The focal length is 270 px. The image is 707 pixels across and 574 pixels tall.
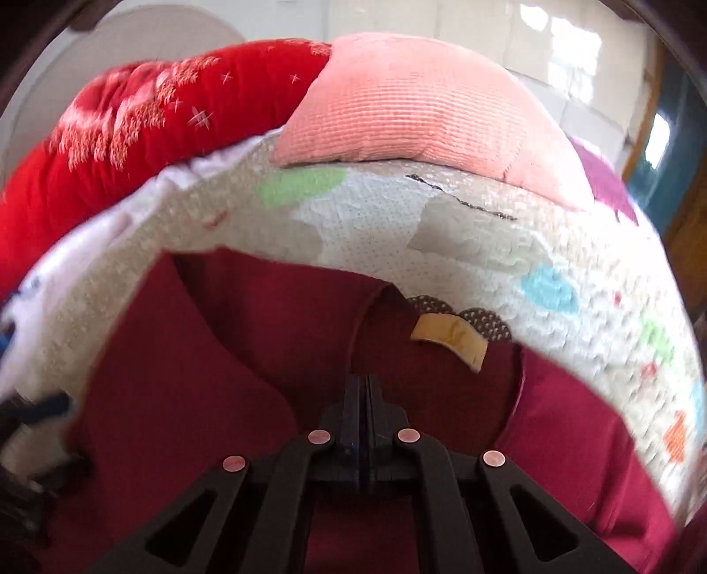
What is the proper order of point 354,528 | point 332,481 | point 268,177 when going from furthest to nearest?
point 268,177 → point 354,528 → point 332,481

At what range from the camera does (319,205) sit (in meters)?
0.242

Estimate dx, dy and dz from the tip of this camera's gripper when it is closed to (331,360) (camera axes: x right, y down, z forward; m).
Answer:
(-0.012, -0.012, 0.011)

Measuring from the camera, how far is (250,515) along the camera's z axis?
2.08 inches

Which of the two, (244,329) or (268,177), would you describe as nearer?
(244,329)

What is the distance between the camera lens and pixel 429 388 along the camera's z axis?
13.6cm

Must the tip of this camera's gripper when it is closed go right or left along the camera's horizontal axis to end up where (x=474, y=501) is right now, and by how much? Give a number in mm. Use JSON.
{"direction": "right", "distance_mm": 32}

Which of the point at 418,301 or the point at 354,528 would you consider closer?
the point at 354,528

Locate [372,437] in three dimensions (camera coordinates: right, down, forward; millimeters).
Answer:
(6, 37, 76)

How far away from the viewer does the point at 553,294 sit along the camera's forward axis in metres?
0.180

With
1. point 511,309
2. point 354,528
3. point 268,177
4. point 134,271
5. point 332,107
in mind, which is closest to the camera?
point 354,528

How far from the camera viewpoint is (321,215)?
0.766 ft

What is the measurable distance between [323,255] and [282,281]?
0.053 metres

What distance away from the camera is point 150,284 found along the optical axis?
14.5 centimetres

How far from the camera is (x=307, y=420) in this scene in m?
0.124

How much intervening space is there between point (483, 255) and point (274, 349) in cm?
17.4

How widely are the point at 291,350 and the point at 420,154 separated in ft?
0.858

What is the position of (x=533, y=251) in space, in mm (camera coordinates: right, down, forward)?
(167, -56, 208)

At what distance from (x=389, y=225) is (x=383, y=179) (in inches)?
3.06

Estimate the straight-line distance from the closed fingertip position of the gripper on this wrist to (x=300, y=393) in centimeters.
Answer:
2.8

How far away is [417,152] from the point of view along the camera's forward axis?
0.264m

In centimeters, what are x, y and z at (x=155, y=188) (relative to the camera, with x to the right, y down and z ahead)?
(-28.6, -18.1, 28.9)

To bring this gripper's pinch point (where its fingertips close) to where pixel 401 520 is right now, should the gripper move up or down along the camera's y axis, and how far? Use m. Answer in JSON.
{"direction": "down", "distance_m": 0.053}

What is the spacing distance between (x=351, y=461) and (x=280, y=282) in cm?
12.2

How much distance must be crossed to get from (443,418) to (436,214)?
0.179 meters

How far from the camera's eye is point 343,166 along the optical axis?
0.278 meters
